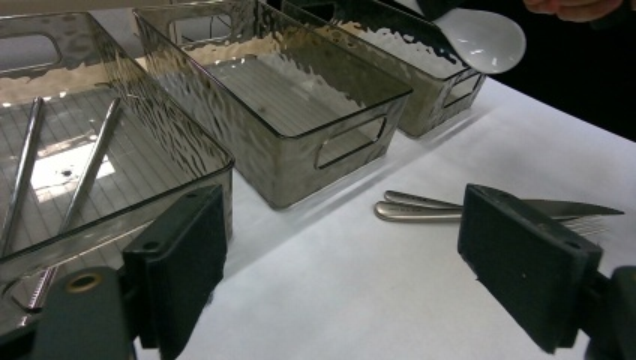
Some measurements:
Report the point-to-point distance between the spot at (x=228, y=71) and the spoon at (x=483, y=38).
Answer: 299 millimetres
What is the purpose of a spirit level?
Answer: A spirit level is used to check whether a surface is horizontal or vertical.
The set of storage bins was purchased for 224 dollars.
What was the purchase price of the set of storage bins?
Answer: 224 dollars
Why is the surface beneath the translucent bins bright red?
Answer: The surface beneath the bins is white, not red.
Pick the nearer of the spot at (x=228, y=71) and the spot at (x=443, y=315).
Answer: the spot at (x=443, y=315)
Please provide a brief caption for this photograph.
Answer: Robot gripper near cutlery and translucent bins
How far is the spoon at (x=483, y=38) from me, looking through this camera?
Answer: 263 millimetres
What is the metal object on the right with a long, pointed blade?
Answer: A table knife
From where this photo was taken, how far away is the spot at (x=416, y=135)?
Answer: 376 millimetres
